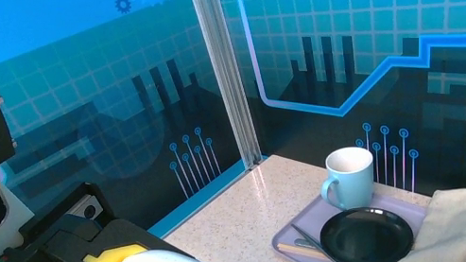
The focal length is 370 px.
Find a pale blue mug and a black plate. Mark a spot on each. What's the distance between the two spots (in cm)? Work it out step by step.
Pale blue mug: at (347, 177), depth ≈ 63.6 cm
Black plate: at (366, 236), depth ≈ 62.5 cm
Offset in the image plane ≈ 10.5 cm
Depth offset = 63.6 - 62.5 = 1.1 cm
Straight-line distance = √(offset in the image plane² + depth offset²) = √(10.5² + 1.1²) = 10.6 cm
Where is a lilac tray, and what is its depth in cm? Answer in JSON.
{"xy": [290, 239], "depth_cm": 67.6}
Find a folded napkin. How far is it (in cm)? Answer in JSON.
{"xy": [440, 249], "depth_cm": 53.1}
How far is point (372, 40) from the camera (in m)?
0.606
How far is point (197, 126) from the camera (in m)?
0.863
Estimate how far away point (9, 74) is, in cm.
57.7
